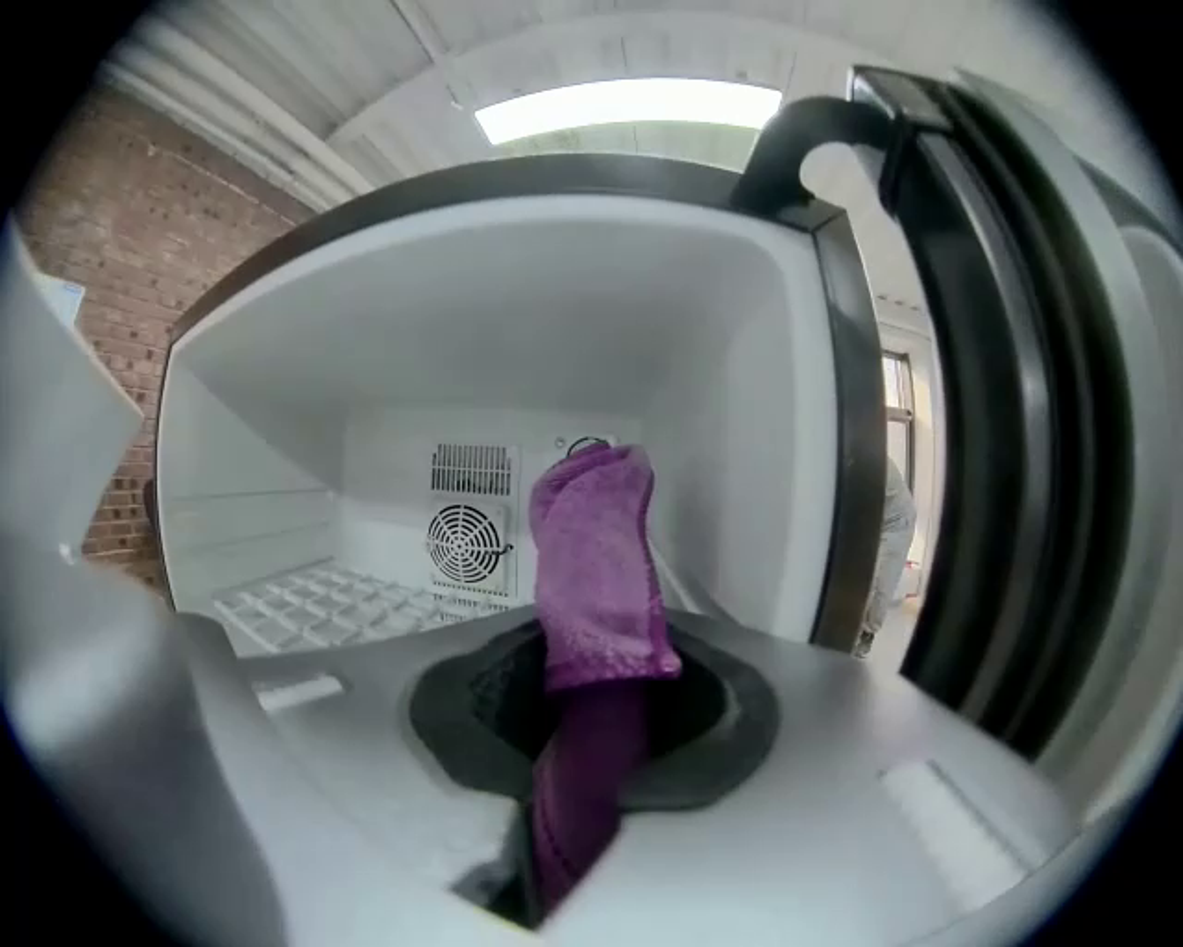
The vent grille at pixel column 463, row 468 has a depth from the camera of 27.8 cm.
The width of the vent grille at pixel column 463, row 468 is 5.0 cm.
